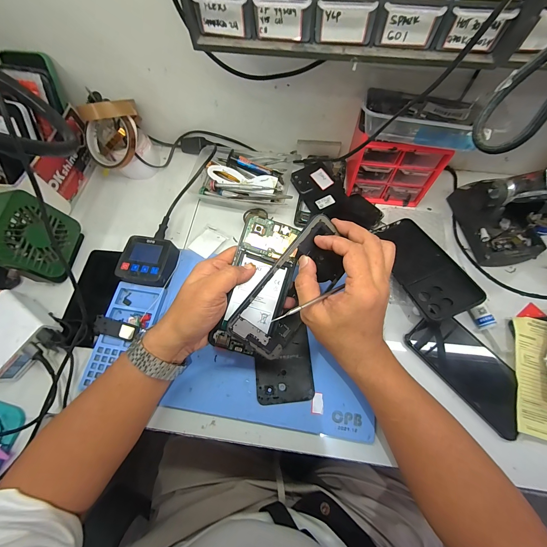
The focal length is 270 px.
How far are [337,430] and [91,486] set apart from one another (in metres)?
0.284

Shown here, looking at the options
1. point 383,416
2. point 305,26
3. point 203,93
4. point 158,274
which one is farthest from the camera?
point 203,93

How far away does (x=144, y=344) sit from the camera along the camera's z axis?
0.287 metres

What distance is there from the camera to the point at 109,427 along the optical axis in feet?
0.971

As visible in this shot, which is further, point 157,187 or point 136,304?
point 157,187

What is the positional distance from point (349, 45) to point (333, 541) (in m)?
0.598

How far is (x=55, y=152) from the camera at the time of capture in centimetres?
37.1

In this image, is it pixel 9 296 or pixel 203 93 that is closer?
pixel 9 296

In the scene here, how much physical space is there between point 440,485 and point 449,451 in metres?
0.033

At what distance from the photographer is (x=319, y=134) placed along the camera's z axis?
18.20 inches

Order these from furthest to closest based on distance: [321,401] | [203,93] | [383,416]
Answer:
[203,93], [321,401], [383,416]

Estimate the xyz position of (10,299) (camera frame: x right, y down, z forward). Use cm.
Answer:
(-35.0, 3.5, 37.1)

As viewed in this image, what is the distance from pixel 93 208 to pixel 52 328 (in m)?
0.214

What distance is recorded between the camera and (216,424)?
0.345m

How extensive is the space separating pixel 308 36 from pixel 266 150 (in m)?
0.272

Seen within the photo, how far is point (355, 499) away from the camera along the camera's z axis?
0.437 meters

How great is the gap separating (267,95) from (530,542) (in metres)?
0.607

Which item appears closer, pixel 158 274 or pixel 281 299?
pixel 281 299

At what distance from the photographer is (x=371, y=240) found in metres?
0.275

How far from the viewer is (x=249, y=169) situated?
0.468m

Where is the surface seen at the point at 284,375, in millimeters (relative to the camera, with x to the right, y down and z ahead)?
(16, 134, 352)

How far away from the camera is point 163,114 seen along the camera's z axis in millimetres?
477

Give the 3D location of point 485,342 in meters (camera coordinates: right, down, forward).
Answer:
(0.300, 0.097, 0.366)
